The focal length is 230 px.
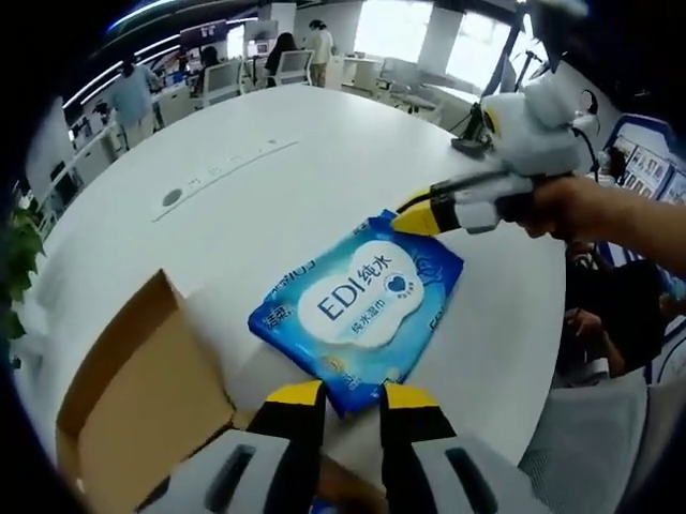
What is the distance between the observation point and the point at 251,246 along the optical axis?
0.755 feet

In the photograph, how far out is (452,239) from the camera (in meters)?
0.278

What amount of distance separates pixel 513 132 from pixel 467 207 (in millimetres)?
70

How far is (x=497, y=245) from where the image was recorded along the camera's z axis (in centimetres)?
29.1

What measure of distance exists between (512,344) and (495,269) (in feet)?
0.345

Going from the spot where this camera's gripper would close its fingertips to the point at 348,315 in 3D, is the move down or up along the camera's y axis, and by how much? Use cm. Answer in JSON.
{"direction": "up", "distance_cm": 2.4}

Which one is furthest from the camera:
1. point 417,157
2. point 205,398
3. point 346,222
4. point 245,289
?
point 417,157

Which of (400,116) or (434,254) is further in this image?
(400,116)

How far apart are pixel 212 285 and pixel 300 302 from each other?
0.111m

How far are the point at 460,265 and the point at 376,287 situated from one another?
0.297 feet

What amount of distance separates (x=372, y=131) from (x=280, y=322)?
46.7 cm

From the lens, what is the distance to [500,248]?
0.946 feet

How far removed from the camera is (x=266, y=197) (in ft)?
0.897

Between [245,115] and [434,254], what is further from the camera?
[245,115]

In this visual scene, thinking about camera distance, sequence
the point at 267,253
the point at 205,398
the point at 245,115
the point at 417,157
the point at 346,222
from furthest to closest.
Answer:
the point at 245,115 → the point at 417,157 → the point at 346,222 → the point at 267,253 → the point at 205,398

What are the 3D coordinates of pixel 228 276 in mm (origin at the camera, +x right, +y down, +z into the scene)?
(-128, -2, 208)

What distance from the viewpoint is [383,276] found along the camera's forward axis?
0.599ft

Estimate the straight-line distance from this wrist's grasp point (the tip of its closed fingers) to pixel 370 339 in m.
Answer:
0.034

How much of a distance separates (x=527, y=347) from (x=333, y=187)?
1.102 feet

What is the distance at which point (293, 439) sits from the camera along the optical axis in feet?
0.203

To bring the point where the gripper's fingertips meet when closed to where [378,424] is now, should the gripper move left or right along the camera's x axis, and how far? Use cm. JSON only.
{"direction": "right", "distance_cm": 2.4}

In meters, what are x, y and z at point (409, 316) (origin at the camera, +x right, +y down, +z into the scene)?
(0.044, 0.029, 0.169)

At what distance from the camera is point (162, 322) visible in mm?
162

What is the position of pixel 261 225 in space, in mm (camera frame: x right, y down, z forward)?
(-110, -64, 247)

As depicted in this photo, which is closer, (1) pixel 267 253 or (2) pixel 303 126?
(1) pixel 267 253

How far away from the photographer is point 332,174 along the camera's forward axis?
1.034ft

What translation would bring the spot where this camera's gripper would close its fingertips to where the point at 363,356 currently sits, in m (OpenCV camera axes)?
(0.010, 0.003, 0.026)
